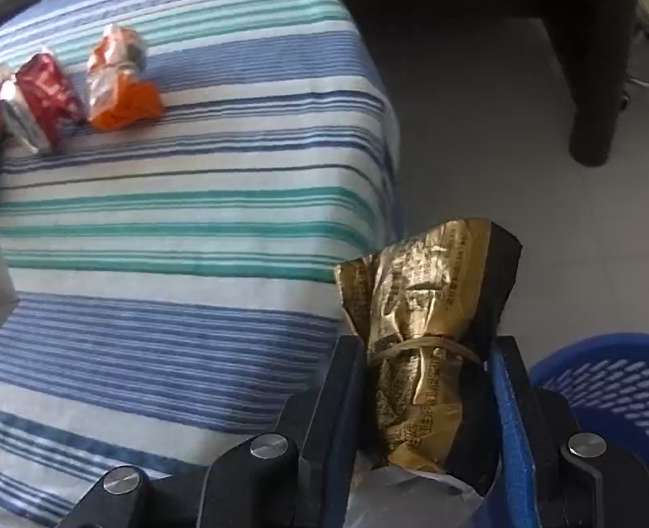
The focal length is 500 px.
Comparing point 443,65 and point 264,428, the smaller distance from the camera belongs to point 264,428.
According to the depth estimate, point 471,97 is eighty-six centimetres from the camera.
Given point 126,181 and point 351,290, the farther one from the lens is point 126,181.
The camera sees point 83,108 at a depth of twenty-nine centimetres.
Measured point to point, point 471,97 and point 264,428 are eighty-two centimetres apart.
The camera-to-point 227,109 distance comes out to twenty-eight centimetres.
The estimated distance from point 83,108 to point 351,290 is twenty-six centimetres.
